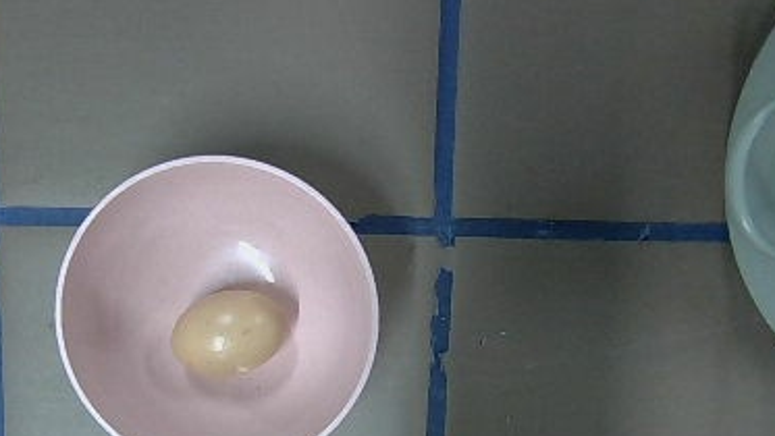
In this image, the depth of the egg is roughly 47.0 centimeters.
The physical width of the egg comes out to 5.6 centimeters.
